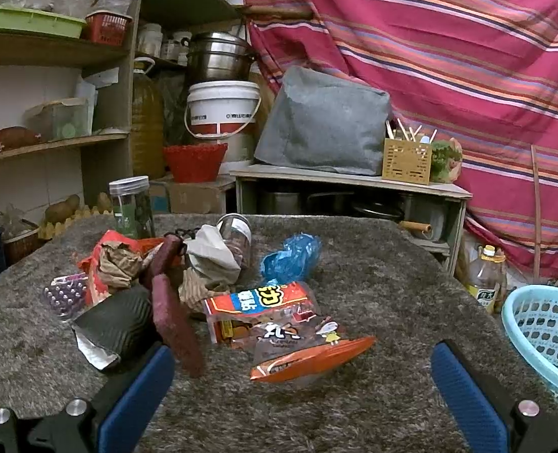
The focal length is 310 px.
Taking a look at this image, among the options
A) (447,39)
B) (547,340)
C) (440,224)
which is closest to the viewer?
(547,340)

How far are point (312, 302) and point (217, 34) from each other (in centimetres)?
117.6

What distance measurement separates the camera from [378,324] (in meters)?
0.28

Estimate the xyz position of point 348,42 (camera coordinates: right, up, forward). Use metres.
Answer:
(0.280, 0.792, 1.141)

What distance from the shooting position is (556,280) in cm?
110.2

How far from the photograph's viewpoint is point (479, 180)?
116.5cm

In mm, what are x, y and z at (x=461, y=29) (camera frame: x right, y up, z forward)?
(744, 864, 956)

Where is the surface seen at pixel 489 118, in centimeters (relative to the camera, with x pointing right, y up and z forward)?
(89.8, 49.3, 106.8)

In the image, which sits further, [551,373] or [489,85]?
[489,85]

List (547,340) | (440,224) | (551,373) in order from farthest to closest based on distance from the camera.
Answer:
1. (440,224)
2. (547,340)
3. (551,373)

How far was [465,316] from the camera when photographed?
279 millimetres

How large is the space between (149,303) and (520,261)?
61.86 inches

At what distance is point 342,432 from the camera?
0.17 metres

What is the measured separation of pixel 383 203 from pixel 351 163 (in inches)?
7.06

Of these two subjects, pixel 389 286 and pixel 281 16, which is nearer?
pixel 389 286

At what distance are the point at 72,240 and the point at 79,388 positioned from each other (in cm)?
42.5

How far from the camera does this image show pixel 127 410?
0.07 metres

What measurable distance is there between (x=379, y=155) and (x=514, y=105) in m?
0.78

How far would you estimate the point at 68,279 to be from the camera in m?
0.36

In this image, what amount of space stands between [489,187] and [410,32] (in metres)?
0.77

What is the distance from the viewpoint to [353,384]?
0.694 ft

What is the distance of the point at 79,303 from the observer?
30.8cm

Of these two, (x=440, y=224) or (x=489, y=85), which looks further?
(x=489, y=85)
